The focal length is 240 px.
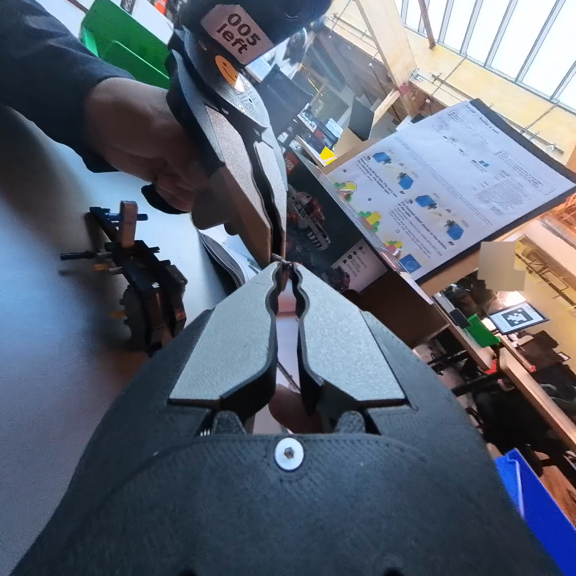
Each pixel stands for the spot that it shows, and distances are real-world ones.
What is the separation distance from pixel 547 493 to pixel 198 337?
17.21 inches

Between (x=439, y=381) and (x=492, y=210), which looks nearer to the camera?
(x=439, y=381)

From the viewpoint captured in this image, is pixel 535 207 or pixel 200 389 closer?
pixel 200 389

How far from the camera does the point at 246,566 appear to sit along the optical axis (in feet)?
0.121

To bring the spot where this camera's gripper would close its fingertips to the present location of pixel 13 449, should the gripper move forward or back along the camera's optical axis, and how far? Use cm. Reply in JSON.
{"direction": "back", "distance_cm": 3.2}

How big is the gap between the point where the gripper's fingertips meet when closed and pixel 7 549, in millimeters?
180

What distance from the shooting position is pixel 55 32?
7.45 inches

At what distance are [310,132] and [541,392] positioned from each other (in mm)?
4513

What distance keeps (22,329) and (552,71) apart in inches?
289.68

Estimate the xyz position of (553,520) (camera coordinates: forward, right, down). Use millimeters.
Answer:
(271, 297, 261)

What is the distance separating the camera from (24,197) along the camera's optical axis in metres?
0.204

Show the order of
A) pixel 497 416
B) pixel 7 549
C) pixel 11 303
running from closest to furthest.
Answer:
pixel 7 549 < pixel 11 303 < pixel 497 416

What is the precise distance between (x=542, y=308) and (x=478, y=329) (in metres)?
4.835

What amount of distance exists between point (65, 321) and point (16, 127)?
23.2cm

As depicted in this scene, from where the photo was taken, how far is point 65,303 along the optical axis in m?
0.175

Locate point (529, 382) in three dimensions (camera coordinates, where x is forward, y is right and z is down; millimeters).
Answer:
(1438, 1436, 560)

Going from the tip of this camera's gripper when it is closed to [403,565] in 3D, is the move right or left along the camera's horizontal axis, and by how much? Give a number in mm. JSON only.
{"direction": "right", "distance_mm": 18}

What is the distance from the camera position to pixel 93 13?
14.90 inches

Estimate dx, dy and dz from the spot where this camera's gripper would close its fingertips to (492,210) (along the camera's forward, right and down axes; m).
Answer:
(0.278, 0.365, -0.124)

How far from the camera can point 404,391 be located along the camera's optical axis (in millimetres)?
66

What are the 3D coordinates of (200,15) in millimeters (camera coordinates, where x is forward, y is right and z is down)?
(154, -56, -173)

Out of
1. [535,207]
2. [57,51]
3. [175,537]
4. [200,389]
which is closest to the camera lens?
[175,537]

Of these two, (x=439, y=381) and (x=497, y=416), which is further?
(x=497, y=416)

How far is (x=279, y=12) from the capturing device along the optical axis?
148 mm

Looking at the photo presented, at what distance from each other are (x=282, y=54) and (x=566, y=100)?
5.108 meters

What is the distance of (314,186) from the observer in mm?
362

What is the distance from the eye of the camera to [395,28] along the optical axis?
493.4 cm
